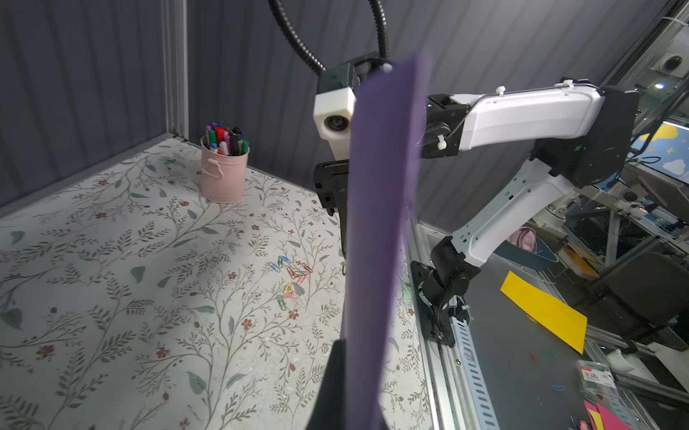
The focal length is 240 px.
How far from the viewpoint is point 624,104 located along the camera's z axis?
0.298 m

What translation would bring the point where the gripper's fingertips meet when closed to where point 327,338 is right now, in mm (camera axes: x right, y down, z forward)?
(-28, 146, 313)

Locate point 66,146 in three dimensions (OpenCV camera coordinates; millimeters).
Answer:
(-525, -121, 456)

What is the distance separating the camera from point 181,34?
1.932ft

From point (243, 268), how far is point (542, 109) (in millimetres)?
511

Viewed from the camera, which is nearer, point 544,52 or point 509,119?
point 509,119

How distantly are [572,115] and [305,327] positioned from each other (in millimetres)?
481

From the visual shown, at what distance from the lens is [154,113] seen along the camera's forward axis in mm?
633

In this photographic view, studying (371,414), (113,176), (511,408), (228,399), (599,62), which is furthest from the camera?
(599,62)

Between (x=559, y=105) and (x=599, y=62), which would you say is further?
(x=599, y=62)

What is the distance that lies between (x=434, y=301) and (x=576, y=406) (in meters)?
0.329

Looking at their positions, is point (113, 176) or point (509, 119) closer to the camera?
point (509, 119)

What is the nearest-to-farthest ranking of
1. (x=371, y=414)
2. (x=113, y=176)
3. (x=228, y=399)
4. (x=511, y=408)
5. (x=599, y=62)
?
(x=371, y=414)
(x=228, y=399)
(x=511, y=408)
(x=113, y=176)
(x=599, y=62)

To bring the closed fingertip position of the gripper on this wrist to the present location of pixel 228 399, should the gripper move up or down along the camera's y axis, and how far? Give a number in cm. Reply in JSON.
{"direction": "down", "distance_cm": 16.9}

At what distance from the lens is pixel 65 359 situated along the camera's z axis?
278mm

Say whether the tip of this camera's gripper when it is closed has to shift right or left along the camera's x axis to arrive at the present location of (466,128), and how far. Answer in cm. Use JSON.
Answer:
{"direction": "right", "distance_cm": 15.5}

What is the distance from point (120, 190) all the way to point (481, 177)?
0.891 m

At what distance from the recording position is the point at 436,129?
296 mm

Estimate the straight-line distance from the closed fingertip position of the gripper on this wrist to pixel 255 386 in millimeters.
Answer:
306

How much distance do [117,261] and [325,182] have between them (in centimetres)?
36.5

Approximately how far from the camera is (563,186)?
0.377 meters

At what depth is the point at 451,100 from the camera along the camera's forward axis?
326 mm

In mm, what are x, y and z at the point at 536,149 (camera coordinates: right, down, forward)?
(322, -101, 404)

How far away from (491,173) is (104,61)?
37.51 inches

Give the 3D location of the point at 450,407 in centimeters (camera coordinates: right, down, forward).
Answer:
(17.5, 29.9, 39.8)

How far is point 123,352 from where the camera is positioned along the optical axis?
0.986 feet

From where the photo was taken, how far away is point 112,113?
1.714 ft
